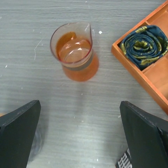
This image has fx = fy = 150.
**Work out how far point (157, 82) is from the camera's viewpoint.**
34.8 cm

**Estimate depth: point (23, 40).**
40.4 cm

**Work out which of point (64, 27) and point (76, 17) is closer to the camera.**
point (64, 27)

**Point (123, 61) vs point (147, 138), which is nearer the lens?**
point (147, 138)

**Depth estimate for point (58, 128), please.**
35.8 cm

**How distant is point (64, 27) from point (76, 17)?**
15.8 cm

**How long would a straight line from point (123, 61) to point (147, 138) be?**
26.4 cm

